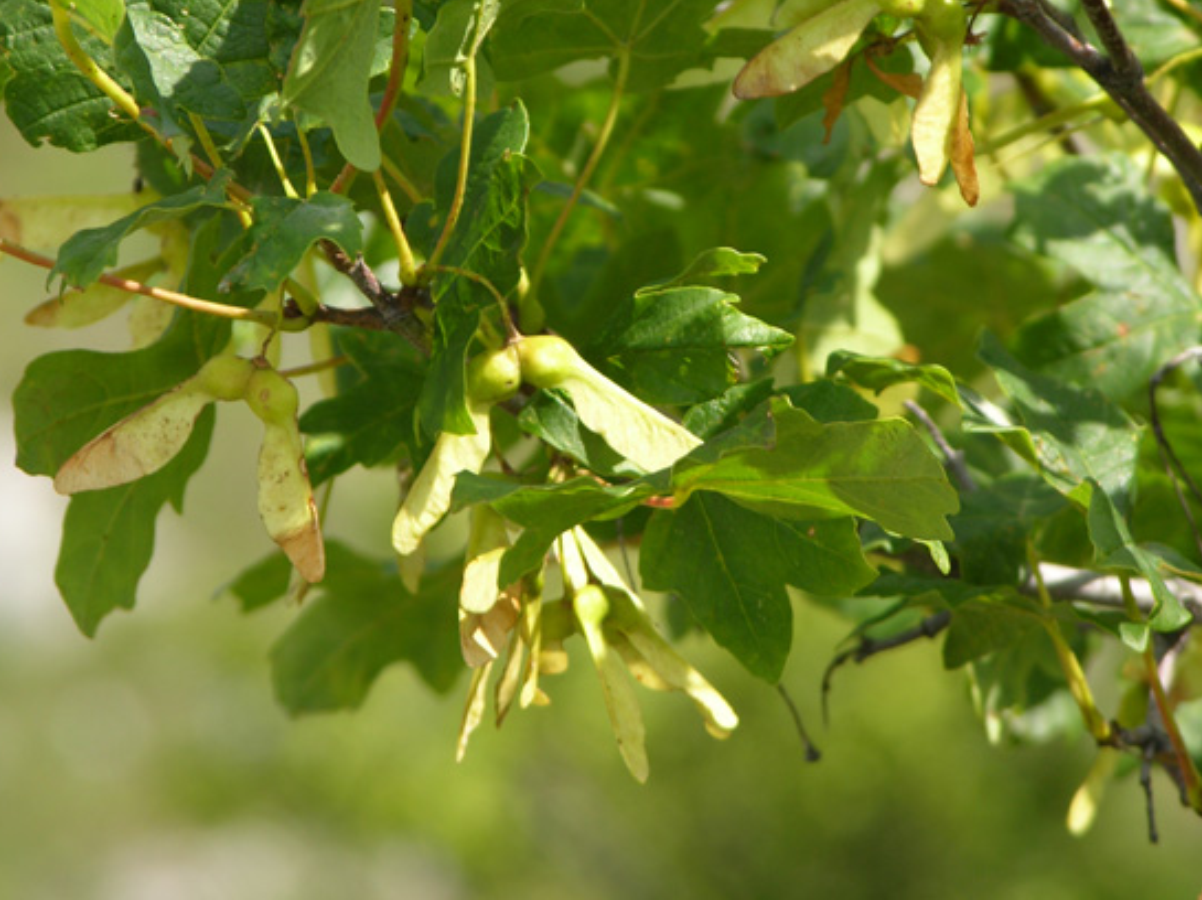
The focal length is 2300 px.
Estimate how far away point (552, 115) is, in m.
0.39
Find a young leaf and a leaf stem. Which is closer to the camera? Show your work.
Young leaf: pixel (830, 473), depth ≈ 26.2 cm
Leaf stem: pixel (129, 283), depth ≈ 29.0 cm
Comparison: 26.2 < 29.0
Closer to the camera: young leaf
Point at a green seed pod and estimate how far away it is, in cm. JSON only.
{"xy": [290, 499], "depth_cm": 26.9}
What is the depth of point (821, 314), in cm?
37.3
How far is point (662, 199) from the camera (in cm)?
39.1
